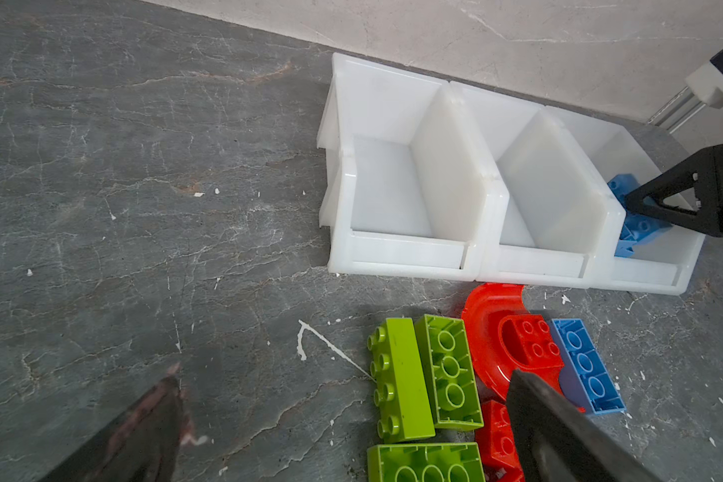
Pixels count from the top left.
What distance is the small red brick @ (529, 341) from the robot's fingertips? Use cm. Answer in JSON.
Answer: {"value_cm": 21.9}
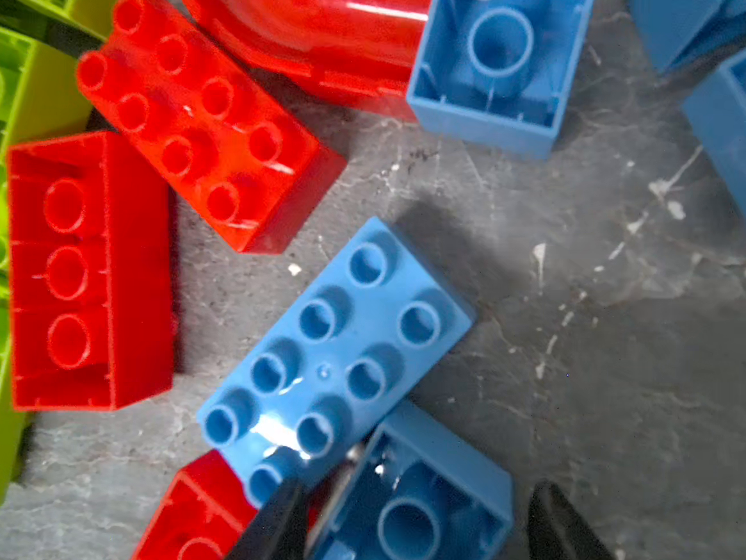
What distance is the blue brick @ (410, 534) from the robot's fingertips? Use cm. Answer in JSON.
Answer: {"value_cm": 0.6}
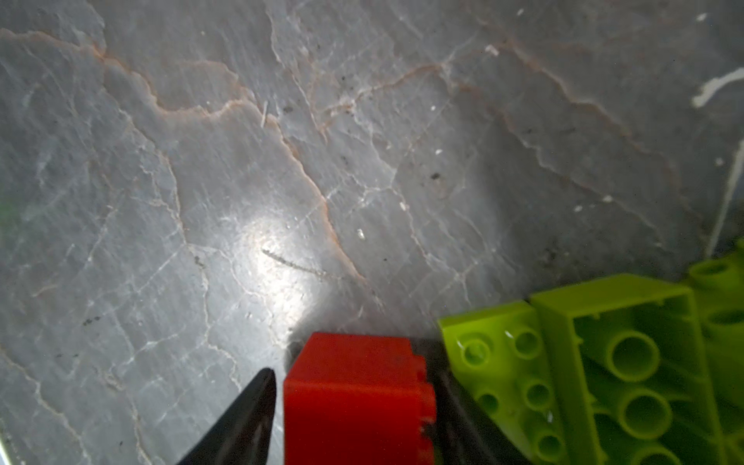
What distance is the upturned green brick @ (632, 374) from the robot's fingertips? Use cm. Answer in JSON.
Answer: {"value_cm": 8.2}
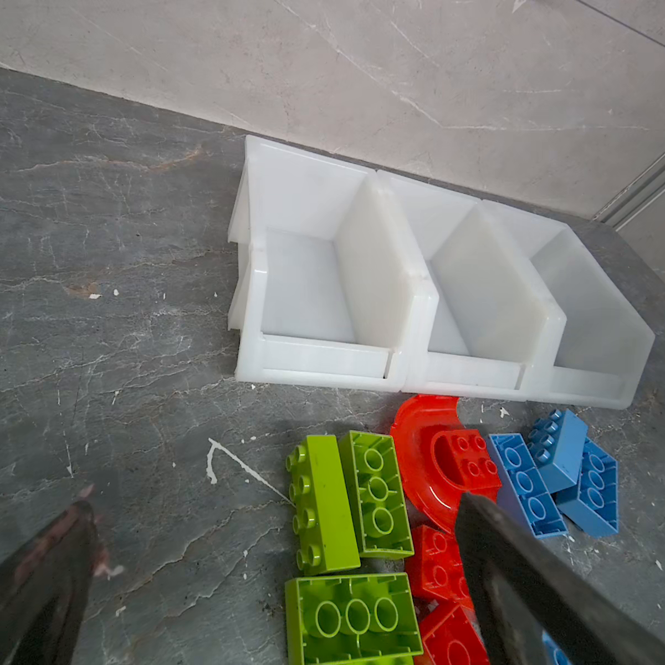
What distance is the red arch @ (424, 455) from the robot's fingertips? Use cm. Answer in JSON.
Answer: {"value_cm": 19.3}
